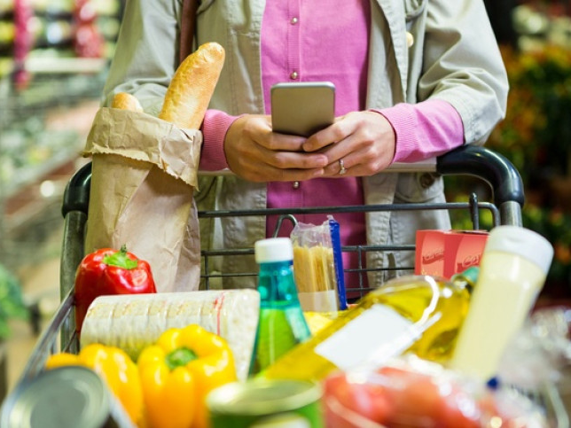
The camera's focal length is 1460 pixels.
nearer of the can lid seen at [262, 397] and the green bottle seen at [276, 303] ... can lid
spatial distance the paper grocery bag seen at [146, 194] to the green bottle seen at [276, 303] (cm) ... 38
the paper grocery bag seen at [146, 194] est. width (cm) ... 15
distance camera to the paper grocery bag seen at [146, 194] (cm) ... 201
